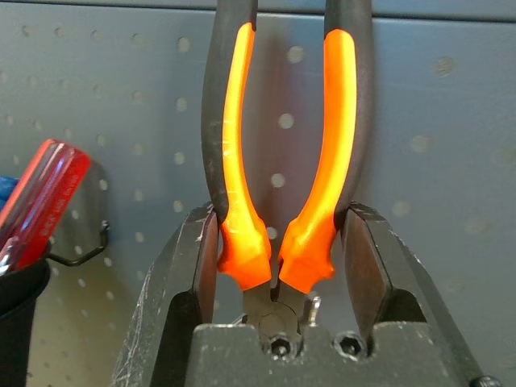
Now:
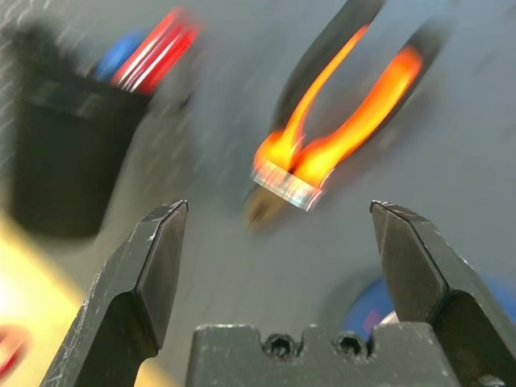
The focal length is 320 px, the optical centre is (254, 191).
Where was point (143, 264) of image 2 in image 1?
on the gripper
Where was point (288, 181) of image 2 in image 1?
hidden
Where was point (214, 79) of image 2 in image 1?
[137, 196]
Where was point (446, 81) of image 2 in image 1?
[462, 171]
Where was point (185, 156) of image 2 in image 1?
[126, 294]
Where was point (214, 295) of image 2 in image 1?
out of view
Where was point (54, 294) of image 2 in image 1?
out of view
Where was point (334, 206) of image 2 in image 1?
hidden
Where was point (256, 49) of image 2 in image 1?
[182, 153]
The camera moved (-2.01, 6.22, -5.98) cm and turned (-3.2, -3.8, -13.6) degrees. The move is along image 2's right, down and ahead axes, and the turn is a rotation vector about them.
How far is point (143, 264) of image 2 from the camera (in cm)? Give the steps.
Same point in image 1: it moves with the camera, so can't triangulate
Depth by eye ≈ 8.6 cm
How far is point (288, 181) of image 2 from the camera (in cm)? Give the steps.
Same point in image 1: hidden, so can't triangulate
Depth by eye ≈ 19.1 cm
